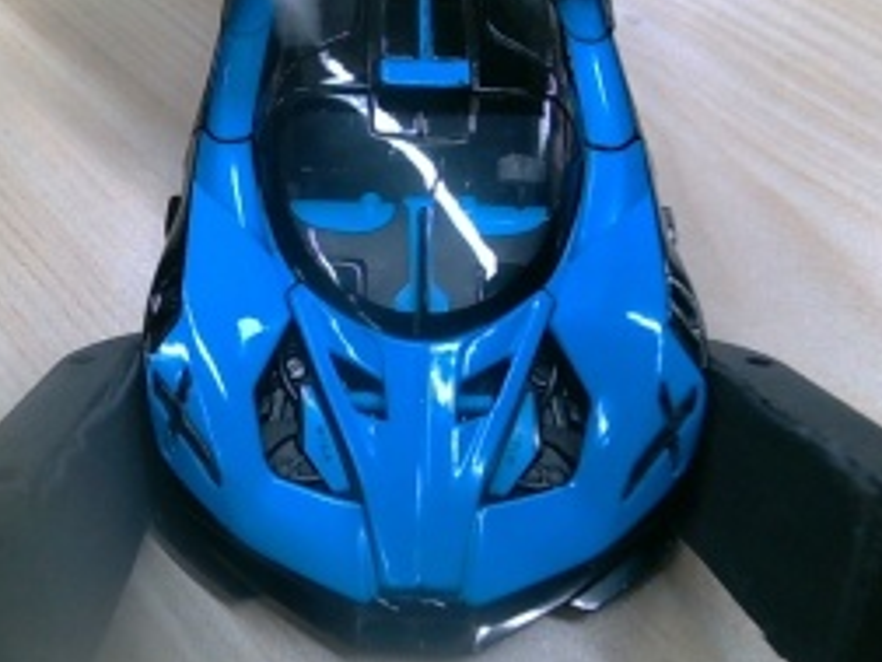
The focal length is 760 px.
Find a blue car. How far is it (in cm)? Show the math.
Location: (421, 331)
Endpoints: (155, 285), (687, 285)
Span in the image = 687 − 155 = 532 px
Actual span ≈ 5.7 cm
Distance = focal length × actual span / span in the image = 760 × 5.7 / 532 = 8.1 cm
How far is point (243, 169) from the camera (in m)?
0.088
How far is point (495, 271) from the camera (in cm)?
8.1
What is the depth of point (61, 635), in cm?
6.5
